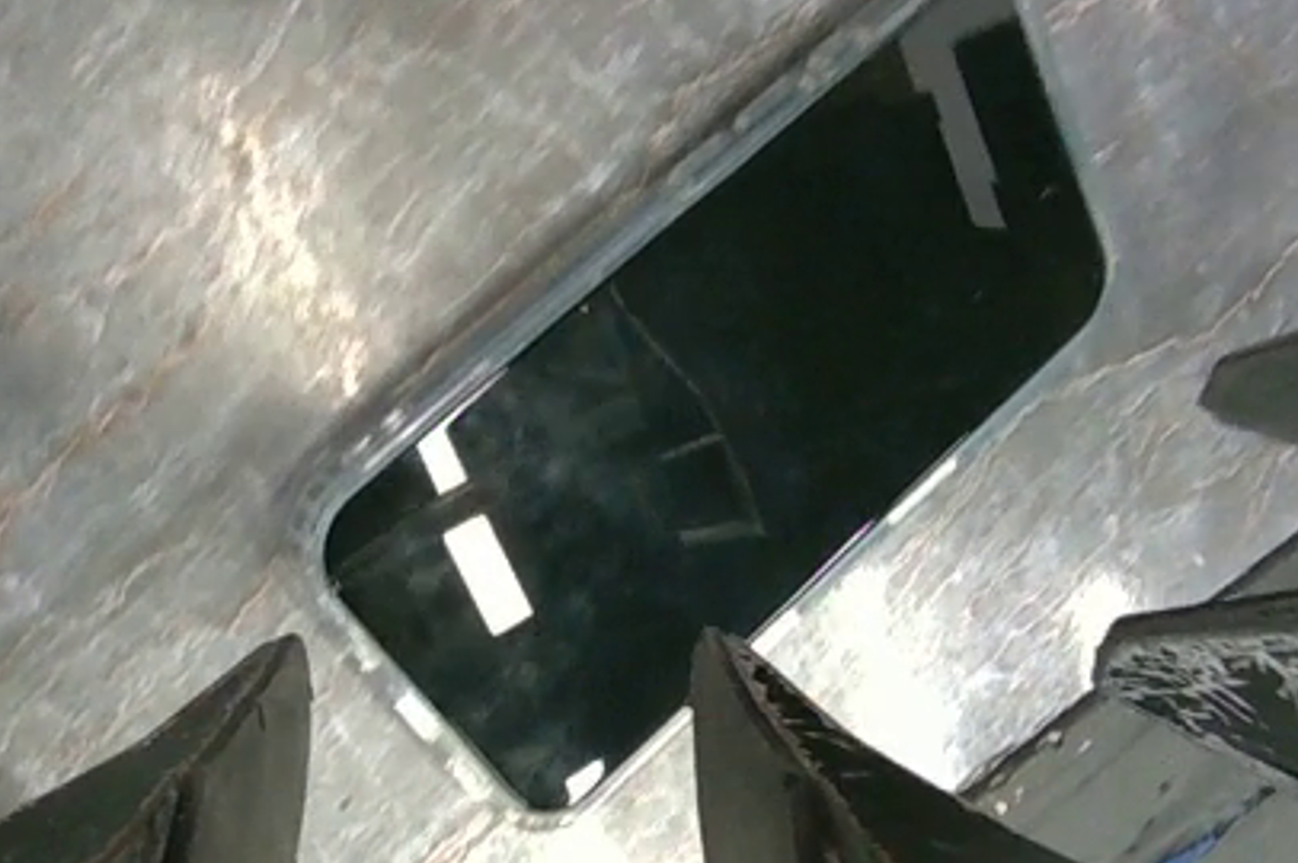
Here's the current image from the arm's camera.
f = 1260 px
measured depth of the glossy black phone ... 19.9 cm
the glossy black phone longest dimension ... 14.4 cm
